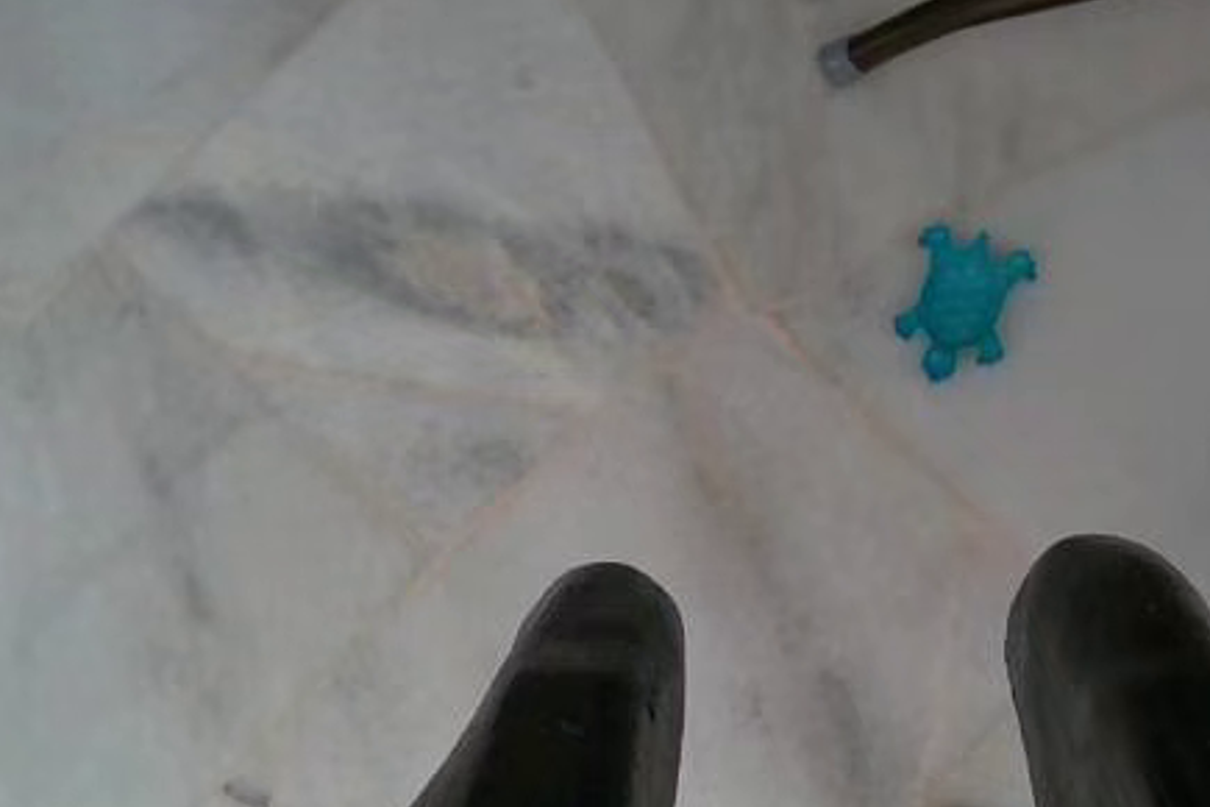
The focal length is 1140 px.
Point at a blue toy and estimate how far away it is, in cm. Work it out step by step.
Location: (969, 285)
Opposite edges: (941, 380), (985, 233)
Span in pixels = sqrt((985 - 941)**2 + (380 - 233)**2) = 153 px
True span ~ 9.4 cm
Distance from the camera = focal length * true span / span in pixels = 1140 * 9.4 / 153 = 70.0 cm
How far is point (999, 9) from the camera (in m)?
0.616
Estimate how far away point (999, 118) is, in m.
0.694
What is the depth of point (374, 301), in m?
0.724
